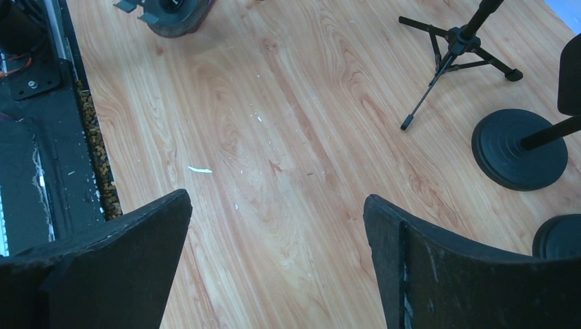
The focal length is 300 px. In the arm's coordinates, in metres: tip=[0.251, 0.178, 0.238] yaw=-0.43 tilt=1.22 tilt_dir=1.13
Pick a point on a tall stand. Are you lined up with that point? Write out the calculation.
Tall stand: pixel (460, 37)
Spot straight below the gripper: (280, 239)
Error right in the picture ≈ 0.220 m
Error up in the picture ≈ 0.230 m
Picture right, in the arm's axes = (cos(yaw), sin(yaw)) = (cos(-0.43), sin(-0.43)) = (0.909, -0.417)
Picture up, in the arm's axes = (-sin(yaw), cos(yaw)) = (0.417, 0.909)
Move = error right × picture right + error up × picture up = 0.220 × (0.909, -0.417) + 0.230 × (0.417, 0.909) = (0.296, 0.117) m
Target = tip + move = (0.251, 0.178) + (0.296, 0.117) = (0.547, 0.295) m
Distance to move = √(0.296² + 0.117²) = 0.318 m
Lined up (within 0.02 m)? 0.318 ≥ 0.02, so no
